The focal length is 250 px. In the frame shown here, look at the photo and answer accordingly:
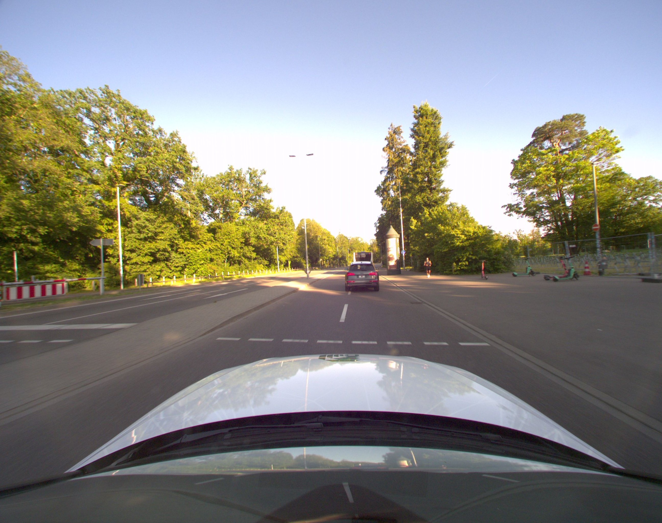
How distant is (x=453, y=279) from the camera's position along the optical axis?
17.2m

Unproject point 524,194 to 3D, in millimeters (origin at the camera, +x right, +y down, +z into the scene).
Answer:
(29355, -10013, 38476)

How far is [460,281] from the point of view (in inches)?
619

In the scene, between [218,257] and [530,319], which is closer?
[530,319]

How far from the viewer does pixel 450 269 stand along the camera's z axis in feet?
69.5

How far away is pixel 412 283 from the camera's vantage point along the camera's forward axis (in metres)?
16.8

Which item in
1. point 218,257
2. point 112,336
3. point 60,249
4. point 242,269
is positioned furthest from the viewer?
point 242,269

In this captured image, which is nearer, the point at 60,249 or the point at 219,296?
the point at 219,296

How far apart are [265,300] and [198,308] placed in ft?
8.16

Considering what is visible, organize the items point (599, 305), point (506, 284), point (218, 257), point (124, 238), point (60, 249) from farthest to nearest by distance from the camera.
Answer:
point (218, 257) > point (124, 238) > point (60, 249) > point (506, 284) > point (599, 305)

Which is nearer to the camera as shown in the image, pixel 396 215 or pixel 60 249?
pixel 60 249

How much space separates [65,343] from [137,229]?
27674 mm

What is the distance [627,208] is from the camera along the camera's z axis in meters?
51.0

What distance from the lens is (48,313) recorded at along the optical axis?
9.88 meters

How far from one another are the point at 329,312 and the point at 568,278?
12422mm

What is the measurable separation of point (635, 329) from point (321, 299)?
9032 mm

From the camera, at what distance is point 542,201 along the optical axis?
36.8 metres

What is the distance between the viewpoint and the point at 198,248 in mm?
35898

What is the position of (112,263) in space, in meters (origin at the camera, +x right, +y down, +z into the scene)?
(-23.02, 0.35, 25.59)

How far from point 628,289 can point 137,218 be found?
3655 cm

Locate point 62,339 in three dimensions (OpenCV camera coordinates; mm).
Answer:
(-6426, 1833, 5822)

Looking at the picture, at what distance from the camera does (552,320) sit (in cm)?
583

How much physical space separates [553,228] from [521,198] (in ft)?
21.6
